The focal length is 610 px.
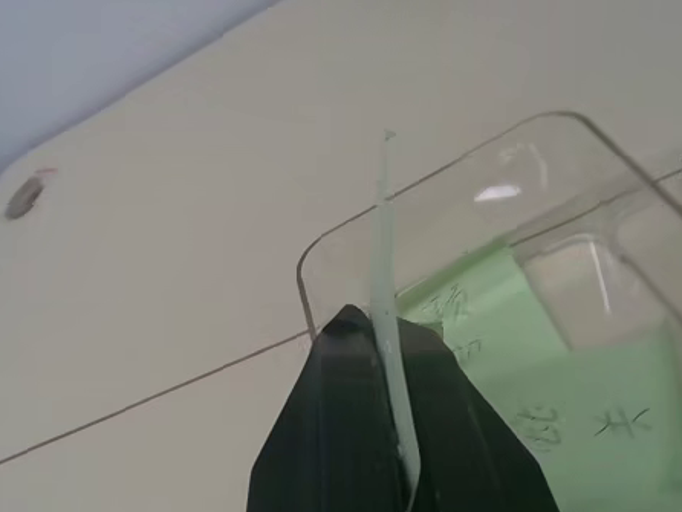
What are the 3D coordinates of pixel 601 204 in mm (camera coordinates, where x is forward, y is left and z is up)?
(240, -103, 20)

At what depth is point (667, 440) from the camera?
0.166 metres

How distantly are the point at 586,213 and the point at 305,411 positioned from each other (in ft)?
0.668

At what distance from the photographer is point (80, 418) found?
318 mm

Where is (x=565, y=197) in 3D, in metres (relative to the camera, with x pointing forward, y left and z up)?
(0.252, -0.092, 0.024)

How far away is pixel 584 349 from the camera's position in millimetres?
198

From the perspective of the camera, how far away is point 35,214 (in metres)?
0.564

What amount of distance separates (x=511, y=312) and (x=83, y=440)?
0.228 meters

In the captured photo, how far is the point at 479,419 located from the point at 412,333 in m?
0.016

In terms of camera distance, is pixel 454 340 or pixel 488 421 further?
pixel 454 340

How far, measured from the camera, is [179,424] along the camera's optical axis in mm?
279

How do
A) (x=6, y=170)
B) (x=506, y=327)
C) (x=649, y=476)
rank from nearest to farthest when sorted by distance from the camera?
(x=649, y=476) → (x=506, y=327) → (x=6, y=170)

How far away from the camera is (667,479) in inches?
6.31

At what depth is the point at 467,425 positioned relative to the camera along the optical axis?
6.7cm

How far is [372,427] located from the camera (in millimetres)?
65

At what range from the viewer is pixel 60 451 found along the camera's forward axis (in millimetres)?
310

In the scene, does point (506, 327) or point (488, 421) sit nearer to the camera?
point (488, 421)

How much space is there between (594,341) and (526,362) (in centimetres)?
2.3

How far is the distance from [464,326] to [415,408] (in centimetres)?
16.3

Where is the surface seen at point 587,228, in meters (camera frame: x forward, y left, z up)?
(0.236, -0.096, 0.011)

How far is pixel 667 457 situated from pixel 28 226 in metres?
0.554

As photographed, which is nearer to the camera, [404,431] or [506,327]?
[404,431]

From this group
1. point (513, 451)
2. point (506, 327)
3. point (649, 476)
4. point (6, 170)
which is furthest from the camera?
point (6, 170)
